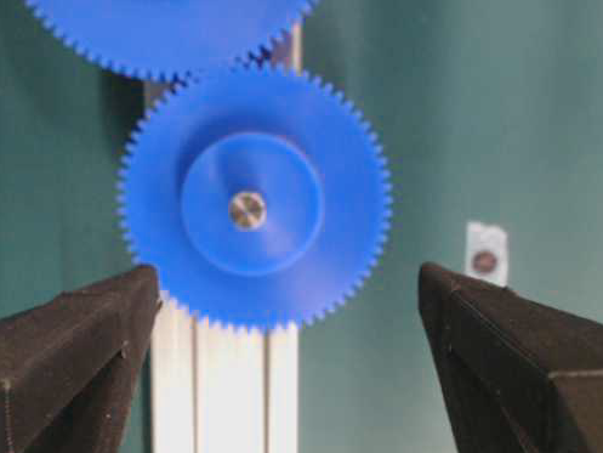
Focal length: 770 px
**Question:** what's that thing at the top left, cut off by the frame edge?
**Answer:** It's part of a blue gear with small teeth around its rim.

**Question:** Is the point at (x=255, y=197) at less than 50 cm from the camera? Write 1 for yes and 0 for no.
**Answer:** 1

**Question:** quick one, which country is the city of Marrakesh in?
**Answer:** Marrakesh is in Morocco.

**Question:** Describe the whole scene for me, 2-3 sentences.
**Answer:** A blue gear with a raised round hub and a metal shaft end at its center sits between two dark gripper fingers, and part of another blue gear shows at the top. A pale rail with grooves runs beneath the gears. The background is a blurry green surface with a small light-colored plate on the right.

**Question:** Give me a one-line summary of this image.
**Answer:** A wrist or gripper camera looks down at blue toothed gears over a pale grooved rail on a green surface, with two dark gripper fingers at the lower corners.

